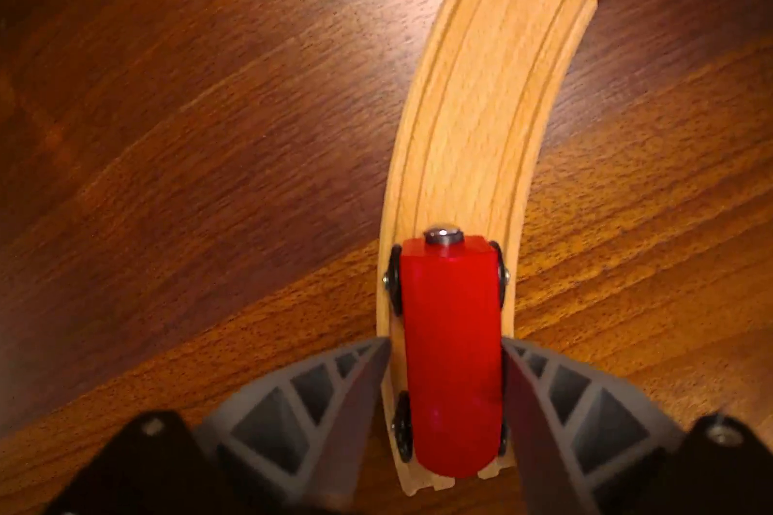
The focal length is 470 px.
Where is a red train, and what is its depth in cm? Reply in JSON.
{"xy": [449, 357], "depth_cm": 11.7}
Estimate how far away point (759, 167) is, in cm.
14.7
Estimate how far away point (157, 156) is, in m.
0.14
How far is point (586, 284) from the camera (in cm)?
14.8
